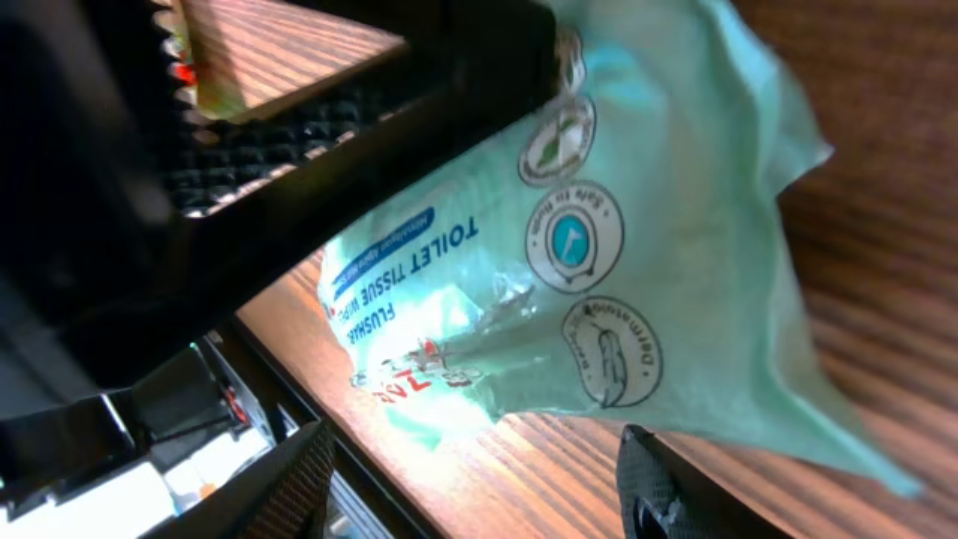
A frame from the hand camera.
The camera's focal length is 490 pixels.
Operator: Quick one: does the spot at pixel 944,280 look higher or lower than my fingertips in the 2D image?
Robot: higher
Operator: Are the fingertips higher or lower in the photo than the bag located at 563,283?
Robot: lower
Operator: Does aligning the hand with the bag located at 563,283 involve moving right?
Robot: yes
